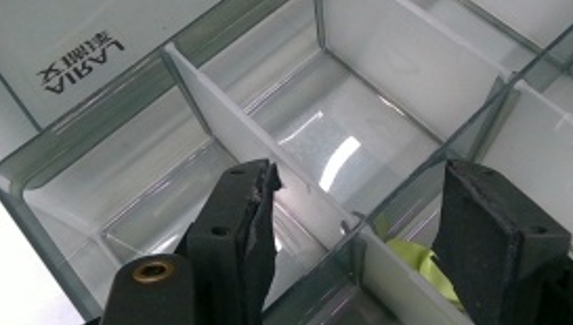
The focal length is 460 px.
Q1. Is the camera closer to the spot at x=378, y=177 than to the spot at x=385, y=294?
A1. No.

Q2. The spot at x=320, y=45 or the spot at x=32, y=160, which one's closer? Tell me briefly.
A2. The spot at x=32, y=160, I think.

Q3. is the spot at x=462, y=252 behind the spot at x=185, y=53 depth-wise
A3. No.

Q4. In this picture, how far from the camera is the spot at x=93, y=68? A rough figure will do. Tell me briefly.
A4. Its depth is about 17cm.

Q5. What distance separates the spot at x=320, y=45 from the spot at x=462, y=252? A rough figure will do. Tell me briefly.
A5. Around 10cm.

